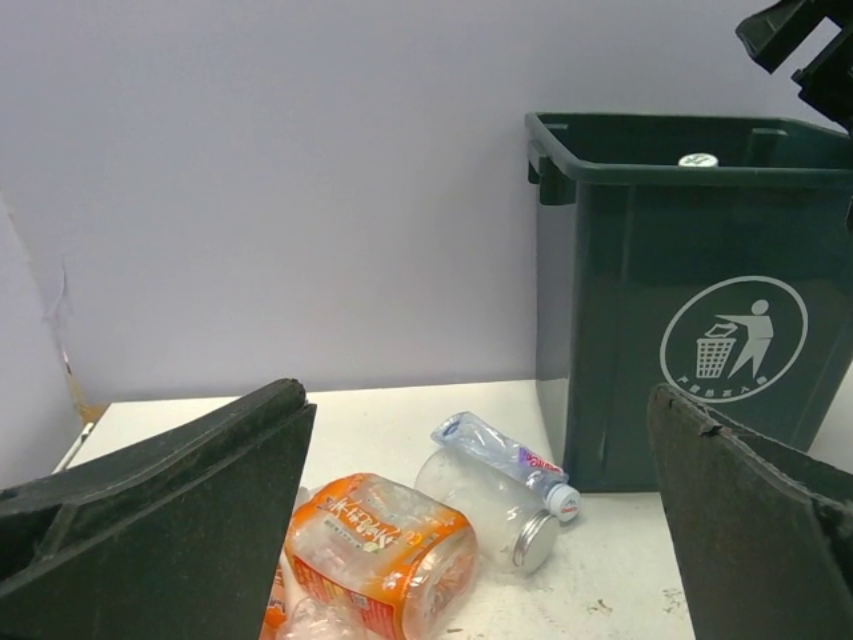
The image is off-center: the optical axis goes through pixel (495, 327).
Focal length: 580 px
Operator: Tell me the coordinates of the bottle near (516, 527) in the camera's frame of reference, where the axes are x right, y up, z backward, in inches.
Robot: (0.7, -6.6, -19.0)
